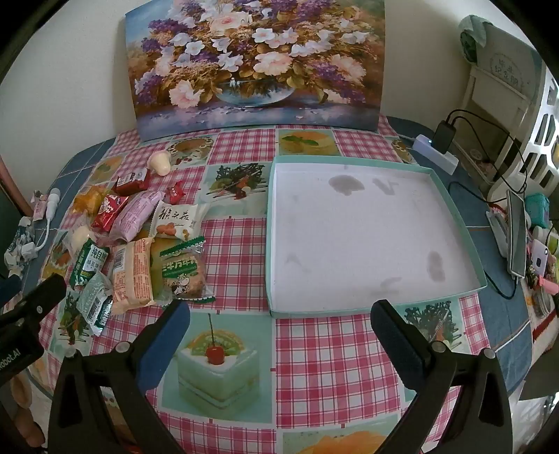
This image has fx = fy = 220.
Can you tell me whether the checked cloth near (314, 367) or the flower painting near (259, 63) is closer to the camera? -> The checked cloth sits closer.
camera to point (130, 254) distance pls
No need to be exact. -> It's 22cm away.
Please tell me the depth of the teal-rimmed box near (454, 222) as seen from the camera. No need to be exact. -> 26cm, roughly.
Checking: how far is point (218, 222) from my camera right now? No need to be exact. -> That's 29cm.
